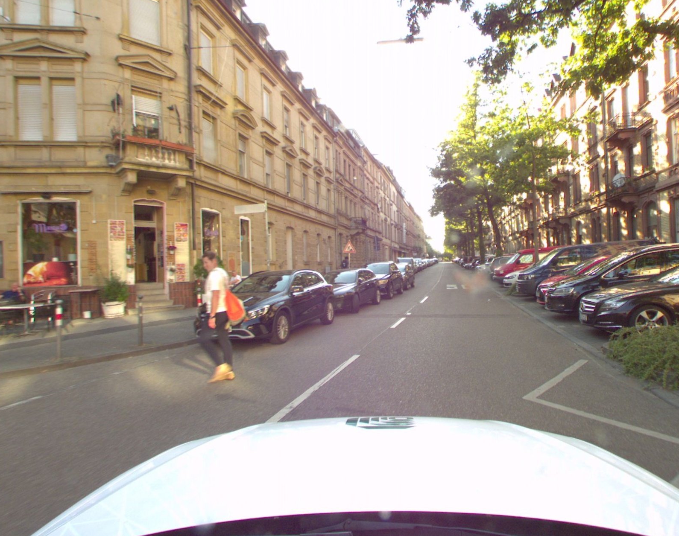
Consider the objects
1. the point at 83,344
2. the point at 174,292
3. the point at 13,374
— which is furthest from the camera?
the point at 174,292

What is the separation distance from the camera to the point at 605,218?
86.9ft

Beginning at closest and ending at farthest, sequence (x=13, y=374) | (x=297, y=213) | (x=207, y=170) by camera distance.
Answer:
(x=13, y=374) < (x=207, y=170) < (x=297, y=213)

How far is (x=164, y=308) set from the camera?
14519 millimetres

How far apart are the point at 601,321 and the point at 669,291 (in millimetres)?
1190

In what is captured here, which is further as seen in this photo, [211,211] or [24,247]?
[211,211]

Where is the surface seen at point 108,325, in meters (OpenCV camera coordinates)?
(-6.29, 1.54, 12.04)

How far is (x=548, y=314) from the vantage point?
1083 centimetres

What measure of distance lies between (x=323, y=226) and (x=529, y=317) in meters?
22.2

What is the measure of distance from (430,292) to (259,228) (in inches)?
362

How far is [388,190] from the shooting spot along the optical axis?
222ft

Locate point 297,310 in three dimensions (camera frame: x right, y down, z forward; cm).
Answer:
(-90, 91, 926)

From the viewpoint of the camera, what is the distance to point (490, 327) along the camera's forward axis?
932 cm

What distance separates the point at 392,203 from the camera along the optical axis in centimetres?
7191

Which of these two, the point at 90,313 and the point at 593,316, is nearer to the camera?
the point at 593,316

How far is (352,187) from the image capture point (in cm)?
4070

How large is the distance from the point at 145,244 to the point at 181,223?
21.1ft

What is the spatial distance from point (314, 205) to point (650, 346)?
26090 millimetres

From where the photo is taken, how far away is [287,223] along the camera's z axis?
24866 millimetres

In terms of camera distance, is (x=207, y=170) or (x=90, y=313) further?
(x=207, y=170)

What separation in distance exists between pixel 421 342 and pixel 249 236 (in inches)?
550

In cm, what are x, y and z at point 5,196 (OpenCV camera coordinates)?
(-1039, -225, 1392)

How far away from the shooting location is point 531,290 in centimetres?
1438
